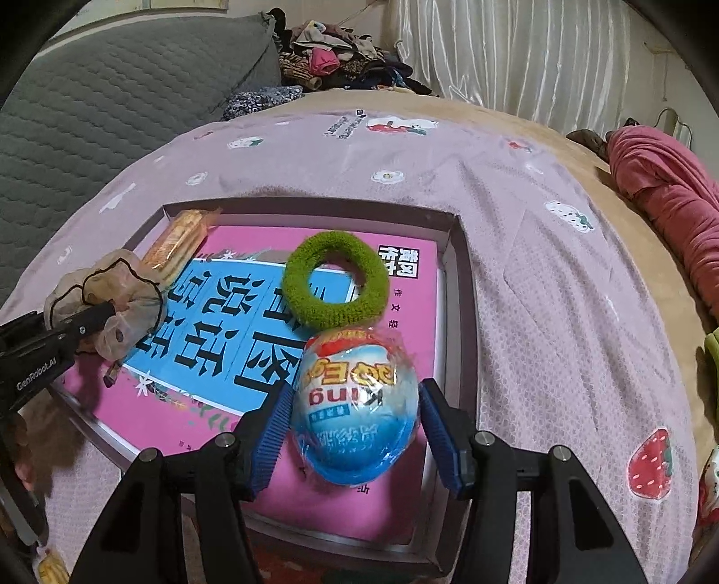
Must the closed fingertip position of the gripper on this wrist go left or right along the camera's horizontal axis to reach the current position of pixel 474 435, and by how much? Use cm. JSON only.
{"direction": "right", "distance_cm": 3.5}

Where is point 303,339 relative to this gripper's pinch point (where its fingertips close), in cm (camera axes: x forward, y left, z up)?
(3.4, 3.4, 2.1)

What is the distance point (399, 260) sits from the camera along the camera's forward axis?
0.200 m

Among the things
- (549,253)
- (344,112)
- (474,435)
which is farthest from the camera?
(344,112)

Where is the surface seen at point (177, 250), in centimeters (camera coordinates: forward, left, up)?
(19.3, 15.2, 5.4)

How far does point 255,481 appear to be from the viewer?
0.203ft

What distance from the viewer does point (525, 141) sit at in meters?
0.474

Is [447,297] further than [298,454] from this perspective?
Yes

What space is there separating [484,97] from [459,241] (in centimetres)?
225.3

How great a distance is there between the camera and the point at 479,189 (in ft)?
0.862

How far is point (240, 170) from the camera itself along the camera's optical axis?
309 mm

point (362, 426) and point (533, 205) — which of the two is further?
point (533, 205)

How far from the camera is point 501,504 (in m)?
0.047

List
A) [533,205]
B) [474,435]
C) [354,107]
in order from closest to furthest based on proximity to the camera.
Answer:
[474,435]
[533,205]
[354,107]

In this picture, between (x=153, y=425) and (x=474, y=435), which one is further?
(x=153, y=425)

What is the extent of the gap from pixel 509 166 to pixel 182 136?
790mm

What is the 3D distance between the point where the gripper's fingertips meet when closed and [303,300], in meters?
0.061

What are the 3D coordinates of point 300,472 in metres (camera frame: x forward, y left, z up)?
(0.115, 0.027, -0.076)

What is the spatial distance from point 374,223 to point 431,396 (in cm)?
15.9

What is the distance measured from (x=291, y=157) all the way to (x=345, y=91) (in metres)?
1.071

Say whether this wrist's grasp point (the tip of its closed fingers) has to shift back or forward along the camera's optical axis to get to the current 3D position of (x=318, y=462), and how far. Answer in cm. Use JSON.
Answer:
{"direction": "back", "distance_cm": 3.9}

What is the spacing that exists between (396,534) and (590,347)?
0.179 meters

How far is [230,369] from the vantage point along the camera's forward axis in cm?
15.1

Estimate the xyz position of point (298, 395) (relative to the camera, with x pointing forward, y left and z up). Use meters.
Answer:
(0.101, 0.023, -0.031)

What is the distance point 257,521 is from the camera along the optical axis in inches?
3.81

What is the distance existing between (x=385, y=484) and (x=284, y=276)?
5.35 inches

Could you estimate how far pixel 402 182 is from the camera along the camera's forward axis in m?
0.270
